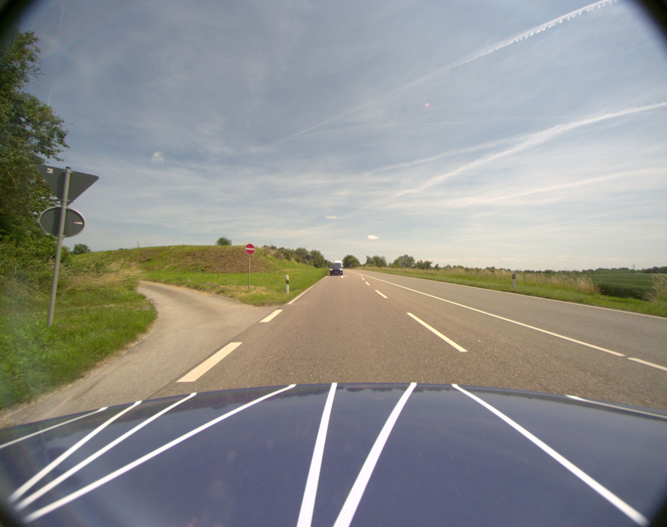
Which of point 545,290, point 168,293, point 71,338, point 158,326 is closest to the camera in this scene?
point 71,338

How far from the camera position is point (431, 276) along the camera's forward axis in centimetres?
2445

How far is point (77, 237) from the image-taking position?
4594 millimetres

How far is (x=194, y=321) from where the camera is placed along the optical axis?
744 centimetres

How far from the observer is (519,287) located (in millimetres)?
12593

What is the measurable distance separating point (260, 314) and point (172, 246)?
95.3 ft

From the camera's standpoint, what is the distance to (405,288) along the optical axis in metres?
15.0

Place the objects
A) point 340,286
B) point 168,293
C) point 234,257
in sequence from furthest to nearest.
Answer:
1. point 234,257
2. point 340,286
3. point 168,293

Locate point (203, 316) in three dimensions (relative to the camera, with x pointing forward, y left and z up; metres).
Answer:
(8.11, 4.53, -1.73)

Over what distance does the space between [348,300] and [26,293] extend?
10.4m

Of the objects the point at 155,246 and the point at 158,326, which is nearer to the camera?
the point at 158,326

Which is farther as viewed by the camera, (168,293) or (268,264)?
(268,264)

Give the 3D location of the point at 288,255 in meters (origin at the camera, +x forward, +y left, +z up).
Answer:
(41.48, 8.16, 1.95)

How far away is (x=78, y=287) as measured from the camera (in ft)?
29.9

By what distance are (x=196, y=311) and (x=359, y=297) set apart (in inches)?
274

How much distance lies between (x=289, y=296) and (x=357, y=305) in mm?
4216

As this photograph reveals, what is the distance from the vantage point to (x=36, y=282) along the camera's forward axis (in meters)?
7.52

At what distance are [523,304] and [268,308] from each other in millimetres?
9954

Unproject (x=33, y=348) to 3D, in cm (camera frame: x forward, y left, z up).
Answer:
(396, 509, -138)

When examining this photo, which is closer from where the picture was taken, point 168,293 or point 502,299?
point 502,299

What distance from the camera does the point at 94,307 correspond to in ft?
27.9

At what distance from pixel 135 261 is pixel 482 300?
34887 millimetres

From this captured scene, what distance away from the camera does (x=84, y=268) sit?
12.0m
